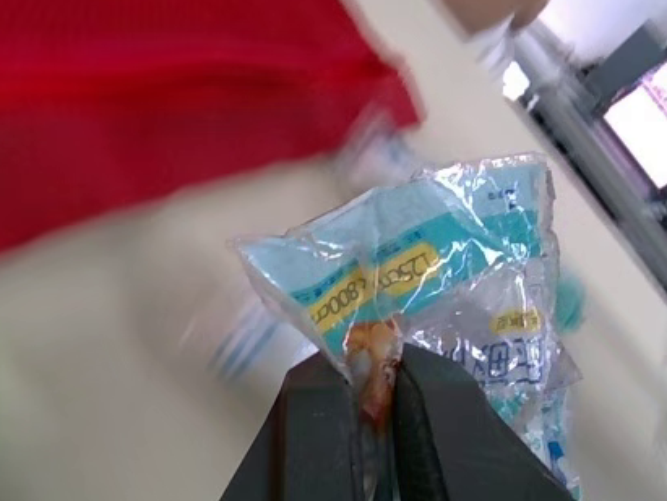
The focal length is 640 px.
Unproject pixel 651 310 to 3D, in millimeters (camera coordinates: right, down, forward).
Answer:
(299, 57, 602)

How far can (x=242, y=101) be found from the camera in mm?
253

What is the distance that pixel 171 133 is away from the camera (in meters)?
0.205

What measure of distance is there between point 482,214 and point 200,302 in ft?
0.316

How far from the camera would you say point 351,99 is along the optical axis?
337 millimetres

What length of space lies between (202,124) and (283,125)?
53mm

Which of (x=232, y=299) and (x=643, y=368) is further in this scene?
(x=643, y=368)

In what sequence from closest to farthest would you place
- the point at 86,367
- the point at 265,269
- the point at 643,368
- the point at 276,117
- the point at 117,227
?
the point at 265,269 → the point at 86,367 → the point at 117,227 → the point at 276,117 → the point at 643,368

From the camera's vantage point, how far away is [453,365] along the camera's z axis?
9.2 centimetres

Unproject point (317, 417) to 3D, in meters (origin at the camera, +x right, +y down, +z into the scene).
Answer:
(-0.002, 0.020, 0.074)

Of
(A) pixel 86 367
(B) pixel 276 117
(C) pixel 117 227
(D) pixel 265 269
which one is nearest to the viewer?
(D) pixel 265 269

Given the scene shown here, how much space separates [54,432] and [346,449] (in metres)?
0.083

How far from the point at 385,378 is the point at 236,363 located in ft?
0.289

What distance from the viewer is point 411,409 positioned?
0.078 meters

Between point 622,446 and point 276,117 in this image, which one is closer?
point 276,117

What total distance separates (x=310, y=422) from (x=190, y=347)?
0.102 metres

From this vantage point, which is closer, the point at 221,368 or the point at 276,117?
the point at 221,368

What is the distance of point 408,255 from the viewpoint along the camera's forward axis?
0.349 feet

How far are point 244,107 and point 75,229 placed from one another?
4.20 inches

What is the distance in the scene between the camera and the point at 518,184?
114 millimetres

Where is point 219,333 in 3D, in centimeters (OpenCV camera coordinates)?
(-3.2, 2.4, 17.9)

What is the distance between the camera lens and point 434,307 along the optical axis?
0.105 meters

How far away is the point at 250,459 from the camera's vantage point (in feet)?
0.232
